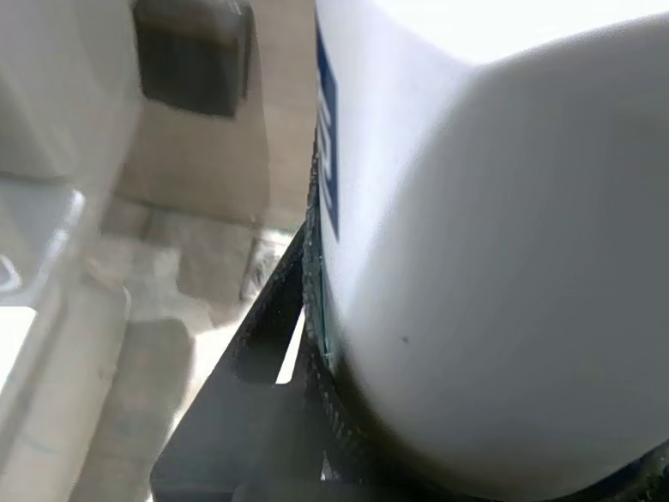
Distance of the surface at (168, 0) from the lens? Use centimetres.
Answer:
about 51.8 centimetres
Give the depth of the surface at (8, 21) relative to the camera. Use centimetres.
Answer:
about 28.9 centimetres
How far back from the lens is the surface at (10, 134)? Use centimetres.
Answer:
about 33.1 centimetres
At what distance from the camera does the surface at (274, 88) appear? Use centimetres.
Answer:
about 57.7 centimetres
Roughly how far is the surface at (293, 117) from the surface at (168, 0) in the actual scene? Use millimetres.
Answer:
about 160 millimetres
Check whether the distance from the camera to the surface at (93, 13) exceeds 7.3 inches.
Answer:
yes
